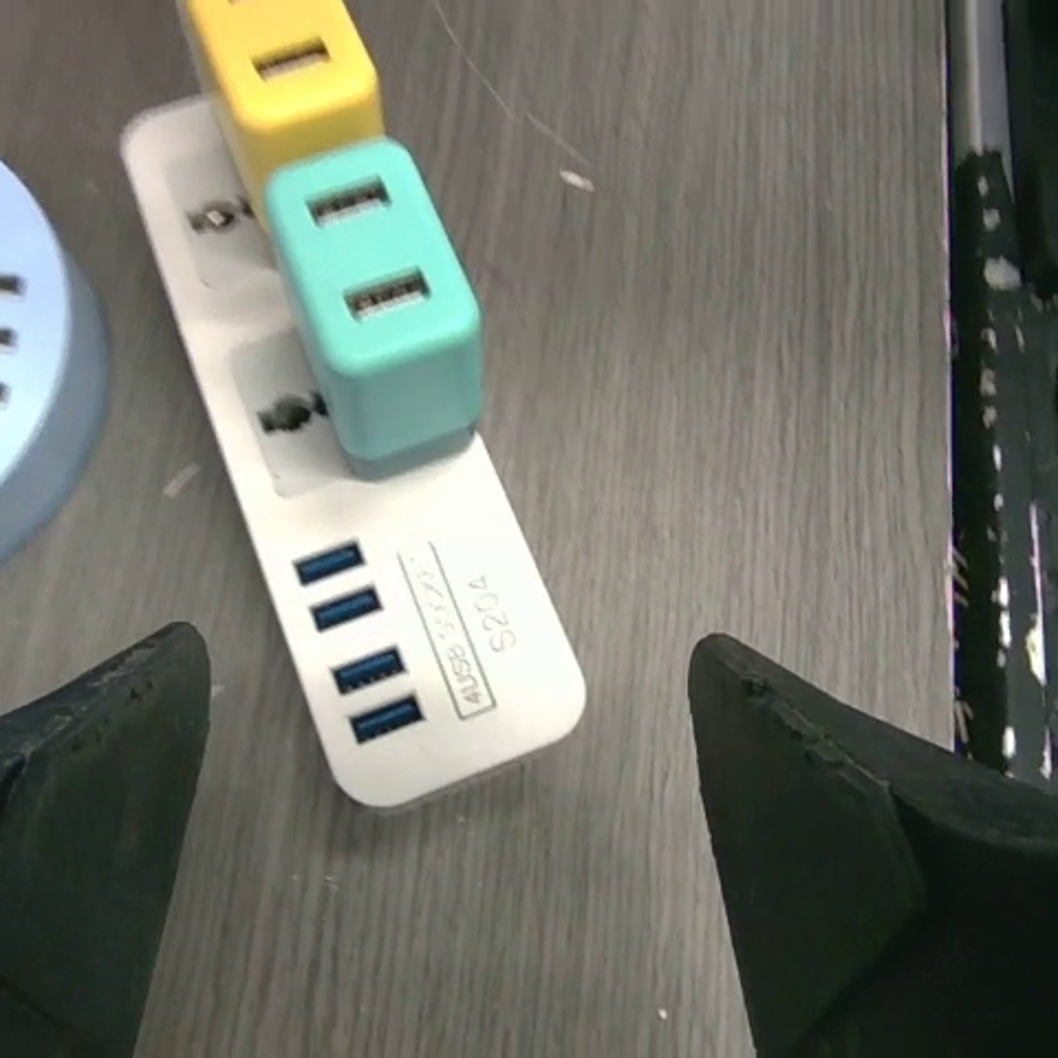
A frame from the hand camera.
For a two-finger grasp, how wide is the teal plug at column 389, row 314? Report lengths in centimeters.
2.6 centimeters.
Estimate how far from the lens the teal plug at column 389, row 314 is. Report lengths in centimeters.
14.4 centimeters.
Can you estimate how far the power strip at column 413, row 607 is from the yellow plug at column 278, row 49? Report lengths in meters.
0.099 meters.
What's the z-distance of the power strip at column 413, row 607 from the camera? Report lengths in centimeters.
17.8 centimeters.
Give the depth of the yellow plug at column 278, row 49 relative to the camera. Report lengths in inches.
6.2 inches.
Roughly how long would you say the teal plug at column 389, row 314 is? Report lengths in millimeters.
53 millimeters.
